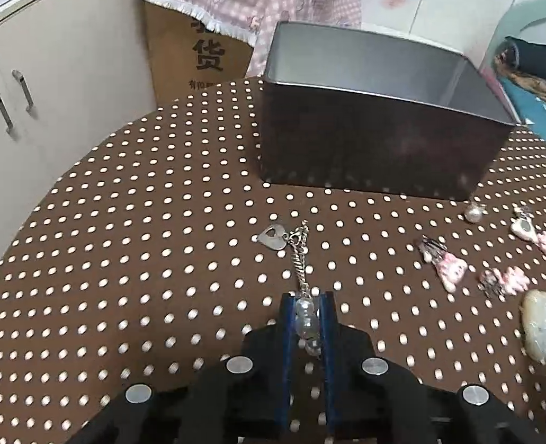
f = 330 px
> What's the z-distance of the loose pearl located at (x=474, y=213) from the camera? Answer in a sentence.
The depth of the loose pearl located at (x=474, y=213) is 0.180 m.
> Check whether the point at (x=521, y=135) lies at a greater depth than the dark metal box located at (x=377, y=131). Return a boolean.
True
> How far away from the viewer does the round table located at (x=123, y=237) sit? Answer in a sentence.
The camera's distance to the round table located at (x=123, y=237) comes out to 0.169 m.
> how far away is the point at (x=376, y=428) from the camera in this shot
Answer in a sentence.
The z-distance from the camera to the point at (x=376, y=428) is 0.059 m.
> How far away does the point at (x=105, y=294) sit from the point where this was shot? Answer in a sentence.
From the lens, the point at (x=105, y=294) is about 0.149 m away.
